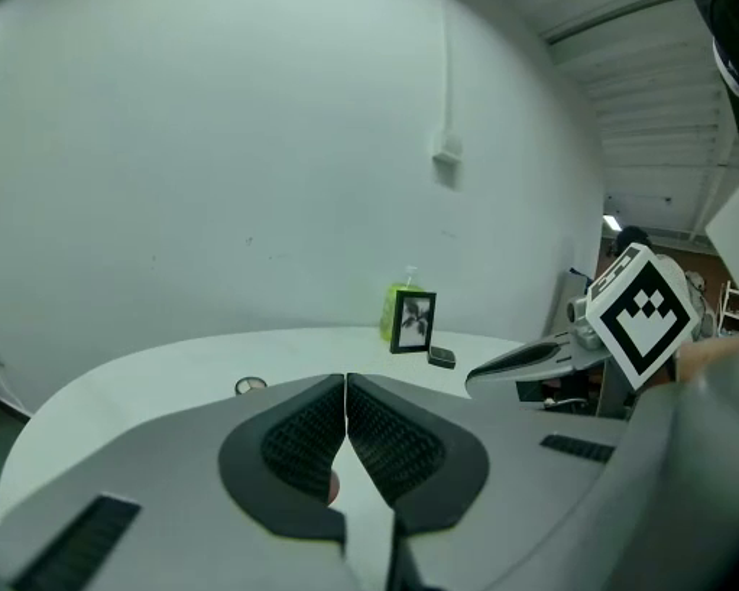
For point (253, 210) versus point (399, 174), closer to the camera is point (253, 210).
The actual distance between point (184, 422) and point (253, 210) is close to fifty-three centimetres.
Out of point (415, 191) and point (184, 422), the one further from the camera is point (415, 191).
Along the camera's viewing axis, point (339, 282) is sixty centimetres out.
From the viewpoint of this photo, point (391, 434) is eight centimetres away.
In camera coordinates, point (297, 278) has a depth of fifty-five centimetres.
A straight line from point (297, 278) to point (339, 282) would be twelve centimetres long.
